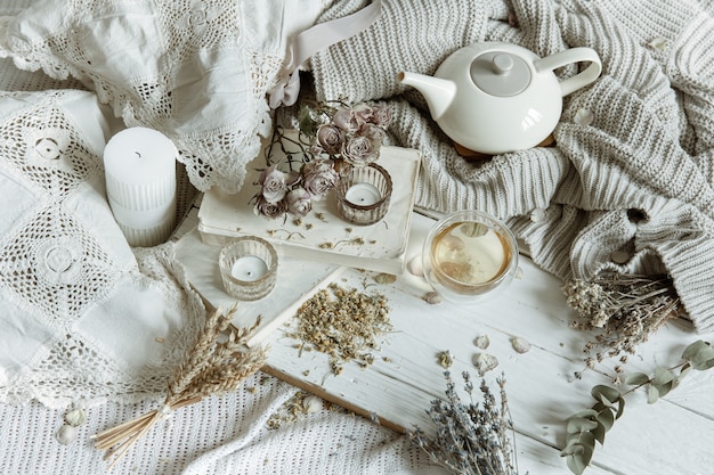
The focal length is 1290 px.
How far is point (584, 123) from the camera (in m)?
1.528
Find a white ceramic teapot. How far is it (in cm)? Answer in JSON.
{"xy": [501, 95], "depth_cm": 148.0}
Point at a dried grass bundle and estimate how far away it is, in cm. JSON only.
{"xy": [194, 378], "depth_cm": 140.0}
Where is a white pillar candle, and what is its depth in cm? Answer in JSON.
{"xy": [142, 185], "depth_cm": 141.7}
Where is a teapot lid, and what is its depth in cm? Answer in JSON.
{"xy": [500, 73], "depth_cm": 148.7}
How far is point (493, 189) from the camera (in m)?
1.518
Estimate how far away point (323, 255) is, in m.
1.473
